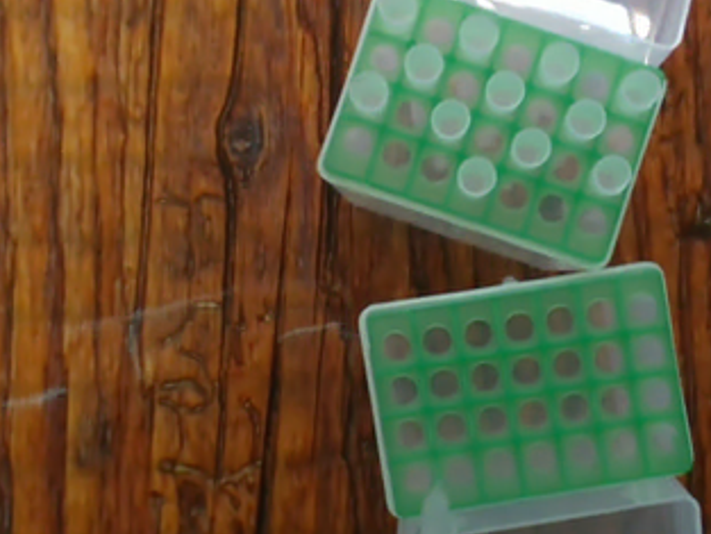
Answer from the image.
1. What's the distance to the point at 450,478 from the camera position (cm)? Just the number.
40.6
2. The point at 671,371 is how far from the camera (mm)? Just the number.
402
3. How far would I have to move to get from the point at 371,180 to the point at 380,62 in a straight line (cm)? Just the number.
4.7
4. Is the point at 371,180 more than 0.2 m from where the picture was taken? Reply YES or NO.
YES.
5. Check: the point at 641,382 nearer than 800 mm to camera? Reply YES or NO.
YES.
